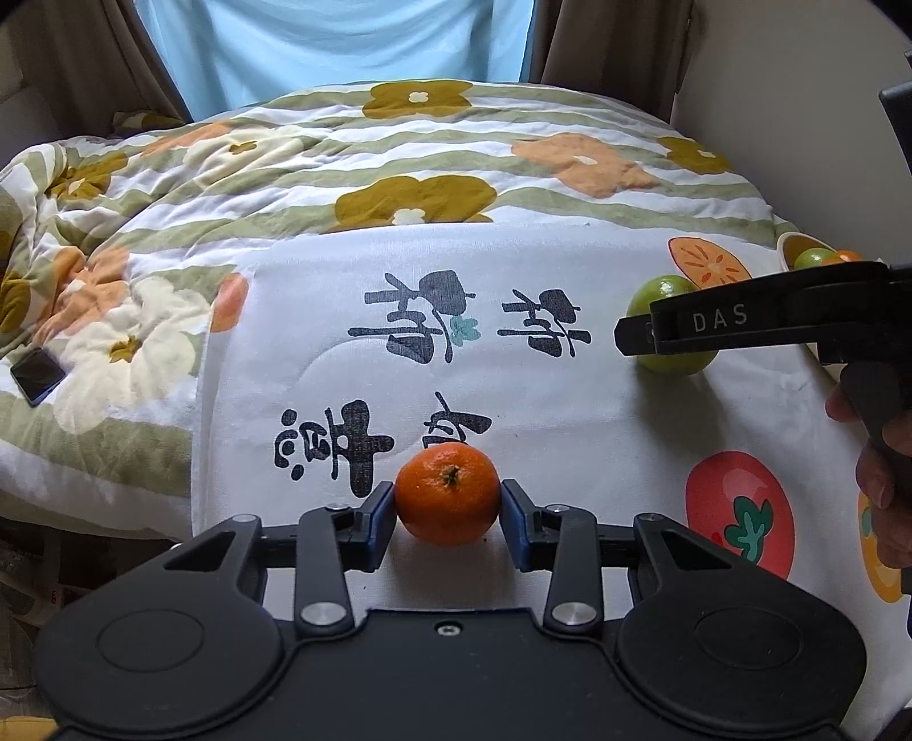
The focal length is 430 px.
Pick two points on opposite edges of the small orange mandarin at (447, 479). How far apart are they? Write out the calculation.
Actual size: about 3.6 cm
Edge pixels: (447, 442), (447, 546)
Size in pixels = 546 - 442 = 104 px
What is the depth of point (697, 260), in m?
0.28
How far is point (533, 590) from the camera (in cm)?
15.5
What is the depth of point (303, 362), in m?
0.21
